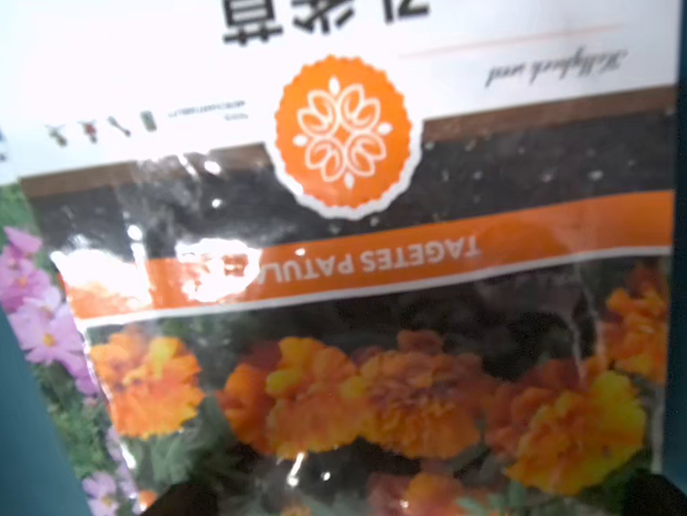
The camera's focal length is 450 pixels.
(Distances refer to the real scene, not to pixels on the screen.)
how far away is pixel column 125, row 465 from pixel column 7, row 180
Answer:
about 2.2 inches
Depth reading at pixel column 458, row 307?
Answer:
about 3.3 inches
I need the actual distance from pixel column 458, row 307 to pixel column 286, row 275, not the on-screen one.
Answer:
about 1.3 inches
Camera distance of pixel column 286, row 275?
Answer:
about 3.4 inches
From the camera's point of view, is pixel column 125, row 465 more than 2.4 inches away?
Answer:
yes
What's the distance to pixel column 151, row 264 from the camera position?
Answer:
about 3.5 inches
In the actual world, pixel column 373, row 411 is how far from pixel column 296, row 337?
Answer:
about 0.8 inches
